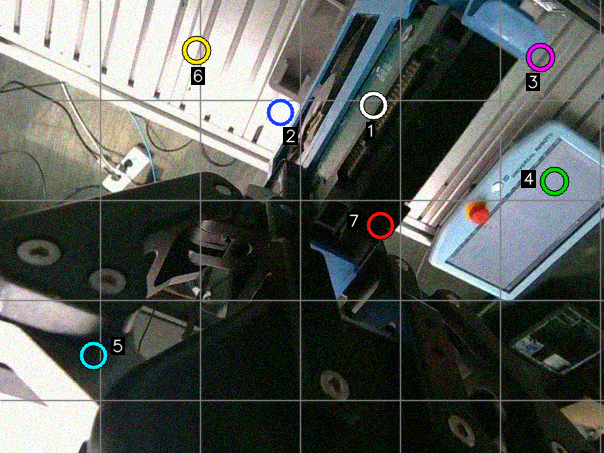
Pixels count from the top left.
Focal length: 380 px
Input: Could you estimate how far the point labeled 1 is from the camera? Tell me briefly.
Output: Its depth is about 110 millimeters.
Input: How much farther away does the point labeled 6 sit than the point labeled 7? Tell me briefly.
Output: The point labeled 6 sits 416 millimeters further back.
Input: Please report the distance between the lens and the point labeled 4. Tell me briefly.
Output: Close to 596 millimeters.
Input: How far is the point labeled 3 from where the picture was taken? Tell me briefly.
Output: Maybe 531 millimeters.
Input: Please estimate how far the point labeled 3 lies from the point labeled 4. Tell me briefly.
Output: Estimated: 192 millimeters.
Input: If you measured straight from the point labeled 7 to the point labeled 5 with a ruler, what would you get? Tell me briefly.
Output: The distance is about 82 millimeters.
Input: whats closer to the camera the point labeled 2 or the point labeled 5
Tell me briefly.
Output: The point labeled 5 is nearer the lens.
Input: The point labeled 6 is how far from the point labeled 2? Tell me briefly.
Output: Close to 147 millimeters.
